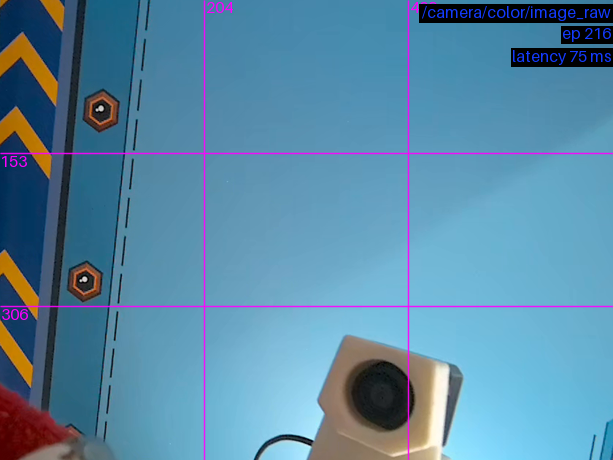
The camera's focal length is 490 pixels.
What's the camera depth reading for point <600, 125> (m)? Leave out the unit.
0.716
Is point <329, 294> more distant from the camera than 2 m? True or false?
false
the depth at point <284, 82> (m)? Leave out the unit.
0.621
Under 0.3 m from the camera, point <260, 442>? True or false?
false
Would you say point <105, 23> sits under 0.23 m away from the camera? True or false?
false
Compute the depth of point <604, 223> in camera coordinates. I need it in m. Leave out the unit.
0.718
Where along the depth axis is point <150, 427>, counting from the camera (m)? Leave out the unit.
0.574
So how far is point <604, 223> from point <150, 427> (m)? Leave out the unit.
0.578
